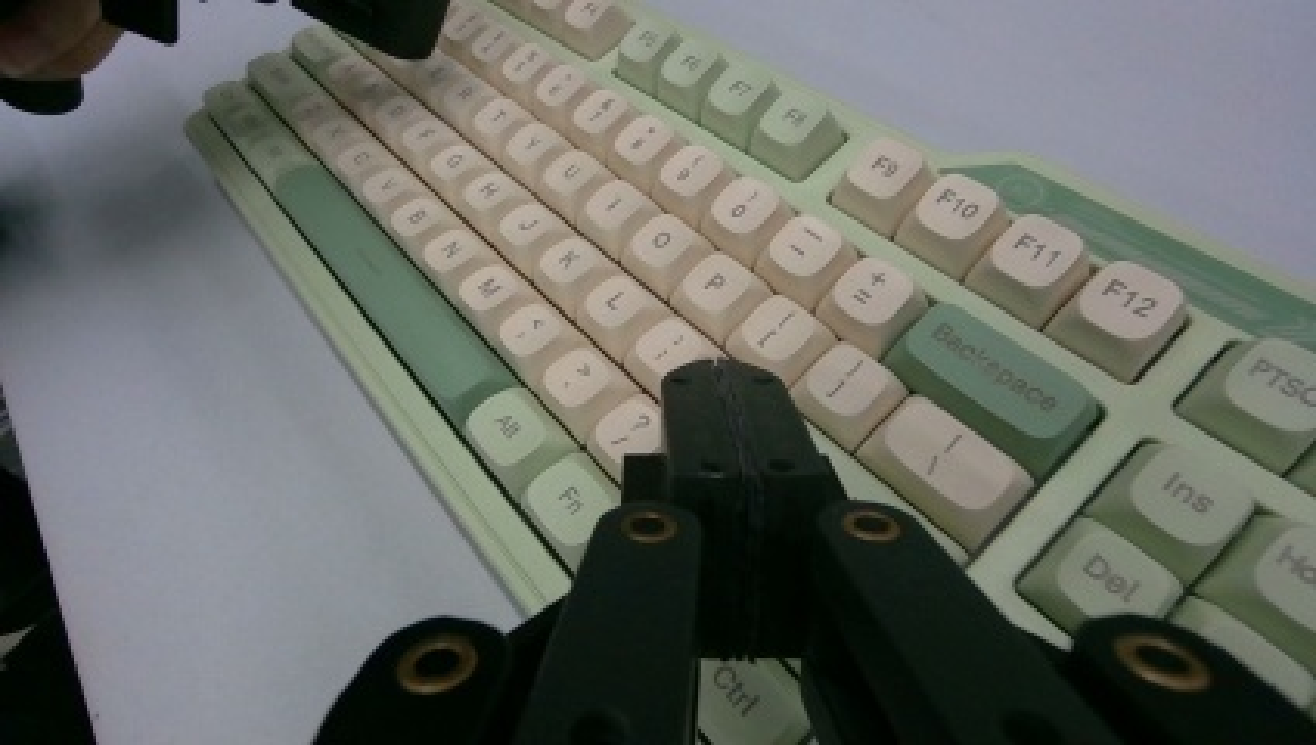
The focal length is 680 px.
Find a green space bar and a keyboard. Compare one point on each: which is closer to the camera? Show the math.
Green space bar: at (457, 370), depth ≈ 15.8 cm
Keyboard: at (569, 209), depth ≈ 18.0 cm
Depths: 15.8 < 18.0
Closer to the camera: green space bar
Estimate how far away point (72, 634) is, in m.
0.17
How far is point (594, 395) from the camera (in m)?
0.14
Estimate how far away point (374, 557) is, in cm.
16.7
